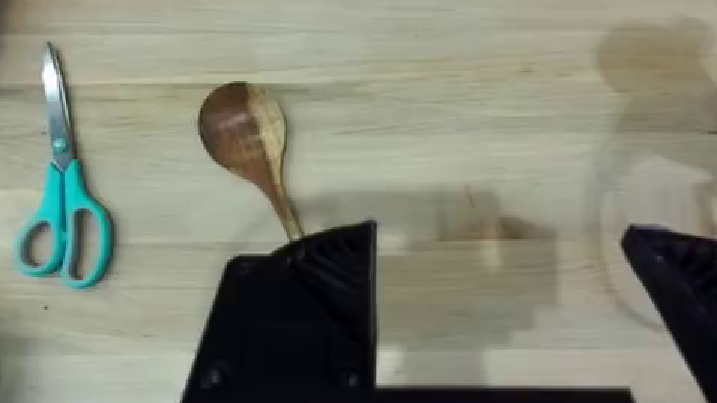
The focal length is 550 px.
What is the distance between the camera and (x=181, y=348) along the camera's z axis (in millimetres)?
460

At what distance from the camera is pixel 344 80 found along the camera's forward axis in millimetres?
475

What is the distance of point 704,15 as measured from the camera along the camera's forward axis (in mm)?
470

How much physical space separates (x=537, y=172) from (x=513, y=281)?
0.314 feet

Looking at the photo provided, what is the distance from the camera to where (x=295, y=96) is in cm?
47.6

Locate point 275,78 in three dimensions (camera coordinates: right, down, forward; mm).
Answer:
(-71, -107, 478)

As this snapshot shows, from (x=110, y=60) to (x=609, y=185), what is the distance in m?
0.444

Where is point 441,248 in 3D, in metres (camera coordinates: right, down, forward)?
(0.070, 0.040, 0.459)

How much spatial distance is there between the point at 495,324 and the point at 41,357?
376 mm

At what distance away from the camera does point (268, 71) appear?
1.570 feet

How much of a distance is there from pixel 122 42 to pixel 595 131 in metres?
0.419

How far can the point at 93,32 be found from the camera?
0.487 m

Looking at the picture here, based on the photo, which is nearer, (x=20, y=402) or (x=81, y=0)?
(x=20, y=402)

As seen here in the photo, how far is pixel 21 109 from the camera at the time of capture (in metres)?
0.483

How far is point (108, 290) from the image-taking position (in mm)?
466

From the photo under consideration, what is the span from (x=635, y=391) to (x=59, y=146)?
0.518 m

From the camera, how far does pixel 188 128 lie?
476mm

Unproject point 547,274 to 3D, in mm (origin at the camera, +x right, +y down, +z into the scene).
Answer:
(159, 61, 454)

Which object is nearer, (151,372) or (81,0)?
(151,372)

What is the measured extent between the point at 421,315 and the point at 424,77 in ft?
0.667
